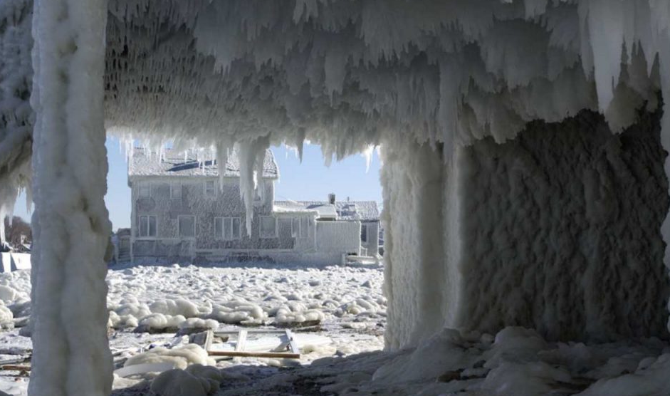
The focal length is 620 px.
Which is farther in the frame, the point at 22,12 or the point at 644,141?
the point at 644,141

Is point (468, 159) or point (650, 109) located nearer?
point (650, 109)

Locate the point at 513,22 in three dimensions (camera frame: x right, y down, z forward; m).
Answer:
(1.15, -1.13, 4.02)

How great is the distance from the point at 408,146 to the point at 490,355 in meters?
2.93

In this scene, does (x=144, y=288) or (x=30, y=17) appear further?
(x=144, y=288)

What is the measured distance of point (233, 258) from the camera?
2607cm

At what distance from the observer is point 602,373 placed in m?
4.16

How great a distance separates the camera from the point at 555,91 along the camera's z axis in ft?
15.7

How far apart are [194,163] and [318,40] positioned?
2423 centimetres

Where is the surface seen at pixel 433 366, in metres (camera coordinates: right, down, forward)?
(0.79, 1.34, 4.93)

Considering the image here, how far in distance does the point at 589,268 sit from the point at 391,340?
3.17m

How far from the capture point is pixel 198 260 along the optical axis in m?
25.6

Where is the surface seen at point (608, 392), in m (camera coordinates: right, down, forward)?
(1.52, 1.08, 3.45)

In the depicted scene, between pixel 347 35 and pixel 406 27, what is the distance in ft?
1.80

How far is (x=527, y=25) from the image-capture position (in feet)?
13.3

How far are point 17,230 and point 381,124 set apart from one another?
37.9 metres

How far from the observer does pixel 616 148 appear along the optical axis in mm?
5361

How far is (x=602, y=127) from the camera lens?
5455 mm

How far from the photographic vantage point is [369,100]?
566 cm

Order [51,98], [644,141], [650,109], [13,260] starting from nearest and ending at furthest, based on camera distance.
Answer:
[51,98]
[650,109]
[644,141]
[13,260]

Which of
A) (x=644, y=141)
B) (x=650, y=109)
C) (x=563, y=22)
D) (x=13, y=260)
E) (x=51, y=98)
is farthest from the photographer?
(x=13, y=260)

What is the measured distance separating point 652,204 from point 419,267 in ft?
8.07

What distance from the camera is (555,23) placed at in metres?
3.74
